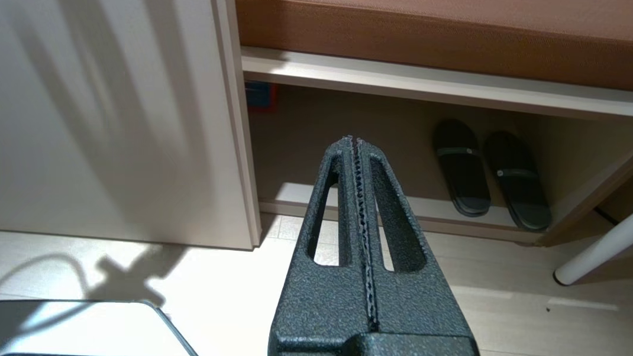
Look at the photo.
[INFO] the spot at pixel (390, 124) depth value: 100.8 cm
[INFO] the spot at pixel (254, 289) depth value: 81.0 cm
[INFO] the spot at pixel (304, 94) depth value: 103.4 cm
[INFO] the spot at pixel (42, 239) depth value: 82.5 cm
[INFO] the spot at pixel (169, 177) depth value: 64.6 cm
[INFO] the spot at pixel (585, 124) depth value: 76.3 cm
